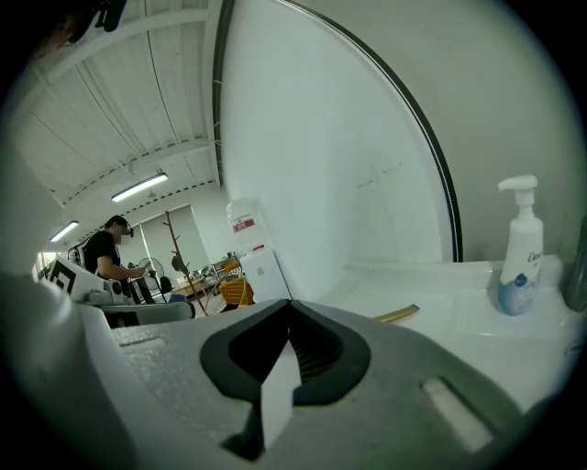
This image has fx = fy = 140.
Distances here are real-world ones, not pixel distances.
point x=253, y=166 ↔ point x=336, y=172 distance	73.7 cm
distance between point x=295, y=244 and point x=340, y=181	45.8 cm
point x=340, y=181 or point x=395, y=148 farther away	point x=340, y=181
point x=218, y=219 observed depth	350.0 cm
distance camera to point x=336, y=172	35.2 cm
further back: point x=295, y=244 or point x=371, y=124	point x=295, y=244
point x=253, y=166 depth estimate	89.6 cm
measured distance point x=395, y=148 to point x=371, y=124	7.3 cm
